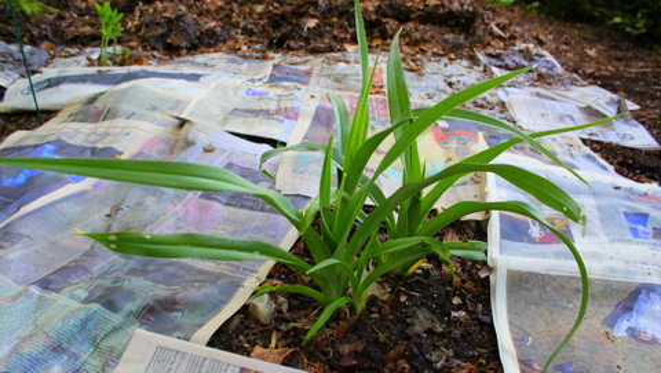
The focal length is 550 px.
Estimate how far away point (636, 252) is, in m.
0.795
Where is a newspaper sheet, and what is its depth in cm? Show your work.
Position in the image: (431, 152)
Edges: (291, 143), (484, 149)
Size in the image = √((484 - 291)² + (149 - 143)²) = 193 px
Actual size ≈ 36.0 cm
Distance = focal length × actual size / size in the image = 550 × 36.0 / 193 = 102.6 cm
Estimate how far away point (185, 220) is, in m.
0.855
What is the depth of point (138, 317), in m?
0.697
